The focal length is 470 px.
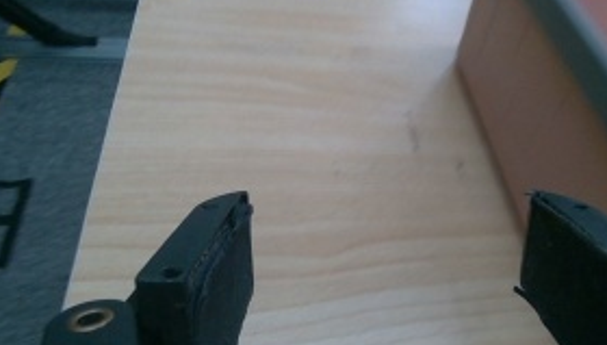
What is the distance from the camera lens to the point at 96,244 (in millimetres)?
190

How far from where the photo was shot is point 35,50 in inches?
49.56

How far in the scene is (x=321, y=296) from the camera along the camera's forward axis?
0.594 feet

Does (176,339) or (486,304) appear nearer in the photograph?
(176,339)

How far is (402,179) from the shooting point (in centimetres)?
22.5

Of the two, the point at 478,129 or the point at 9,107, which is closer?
the point at 478,129

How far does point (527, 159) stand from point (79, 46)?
1.31m

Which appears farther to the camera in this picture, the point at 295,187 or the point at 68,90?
the point at 68,90

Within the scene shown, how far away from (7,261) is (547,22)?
964mm

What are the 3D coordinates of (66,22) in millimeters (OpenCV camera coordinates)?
(-617, -389, 1296)

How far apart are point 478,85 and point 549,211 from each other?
18.1cm

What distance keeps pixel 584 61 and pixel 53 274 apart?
0.92 m

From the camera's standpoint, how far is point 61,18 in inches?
51.47

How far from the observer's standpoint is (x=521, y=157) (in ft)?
0.69

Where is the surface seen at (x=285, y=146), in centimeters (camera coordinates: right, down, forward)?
(-0.8, -1.2, 23.3)

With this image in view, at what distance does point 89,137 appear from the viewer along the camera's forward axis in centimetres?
108.2

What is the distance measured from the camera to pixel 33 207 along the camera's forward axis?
95.5 cm
